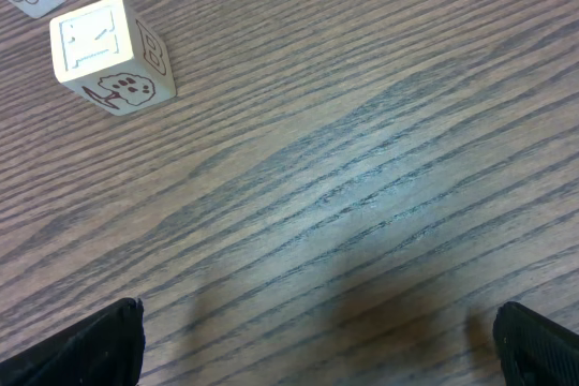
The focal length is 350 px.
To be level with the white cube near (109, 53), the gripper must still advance 6.3 centimetres.
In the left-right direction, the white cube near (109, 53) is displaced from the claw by 8.0 centimetres to the left.
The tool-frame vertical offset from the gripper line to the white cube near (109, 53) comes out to 6.5 centimetres up.
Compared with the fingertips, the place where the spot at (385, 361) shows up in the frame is lower.
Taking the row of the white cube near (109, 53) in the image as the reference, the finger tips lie below it.
